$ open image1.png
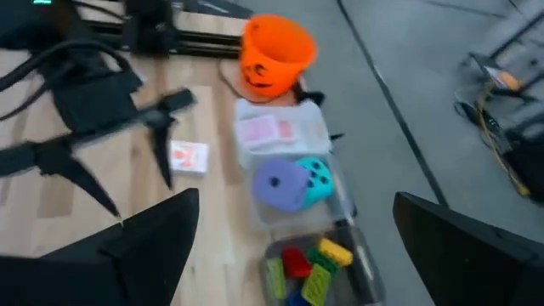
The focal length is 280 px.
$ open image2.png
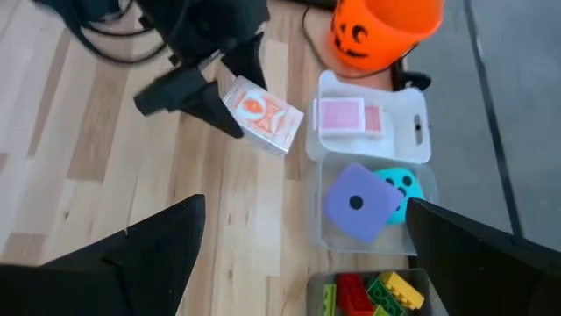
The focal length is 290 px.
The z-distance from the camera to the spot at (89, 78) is 436 millimetres.
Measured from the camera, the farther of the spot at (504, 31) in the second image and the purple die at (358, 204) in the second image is the spot at (504, 31) in the second image.
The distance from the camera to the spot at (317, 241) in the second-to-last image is 538 millimetres.
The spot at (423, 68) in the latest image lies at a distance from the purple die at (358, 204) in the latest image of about 1898 millimetres.
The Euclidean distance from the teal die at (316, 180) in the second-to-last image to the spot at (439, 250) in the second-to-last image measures 458 millimetres.
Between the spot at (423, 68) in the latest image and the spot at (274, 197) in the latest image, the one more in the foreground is the spot at (274, 197) in the latest image.
